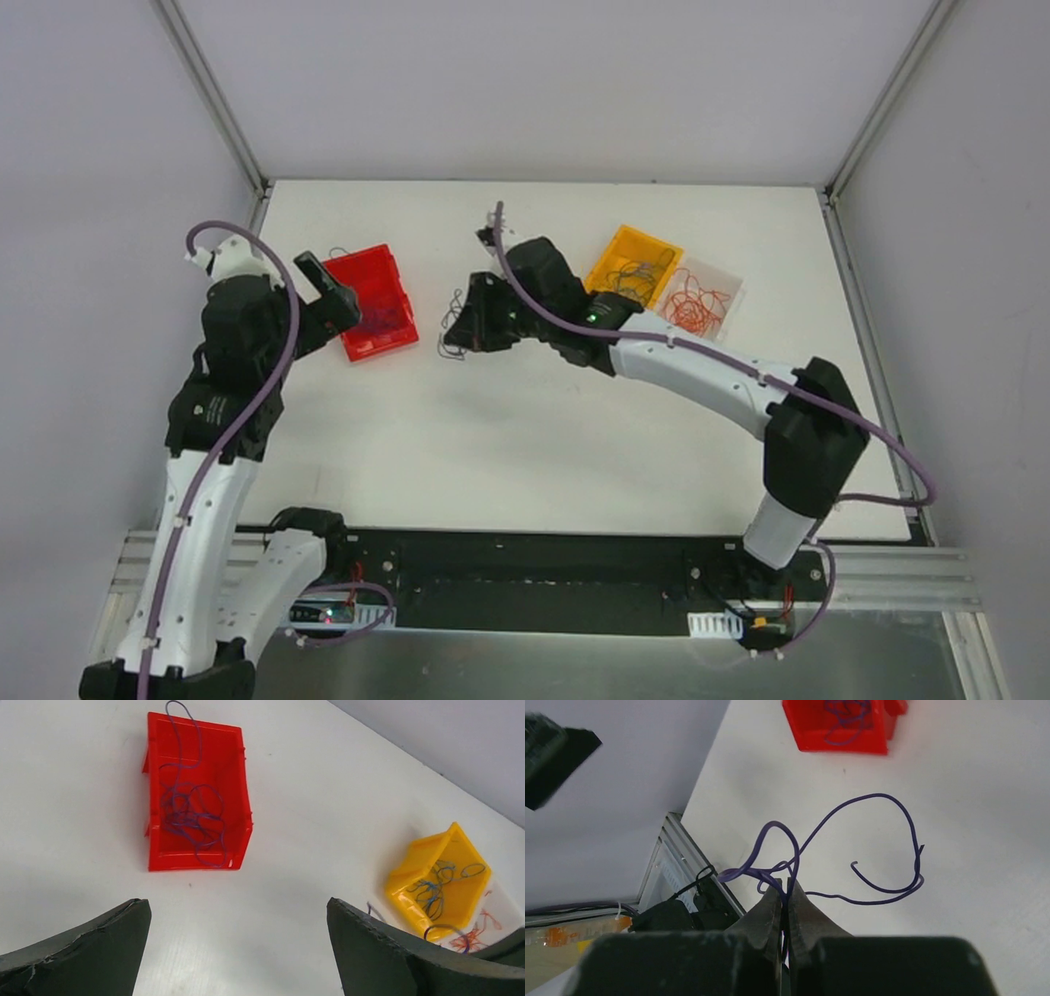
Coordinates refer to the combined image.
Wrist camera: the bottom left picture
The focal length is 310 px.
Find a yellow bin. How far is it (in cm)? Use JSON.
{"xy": [412, 872], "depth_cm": 50.1}
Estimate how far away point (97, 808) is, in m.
0.387
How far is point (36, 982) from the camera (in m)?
0.068
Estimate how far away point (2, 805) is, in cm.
34.7
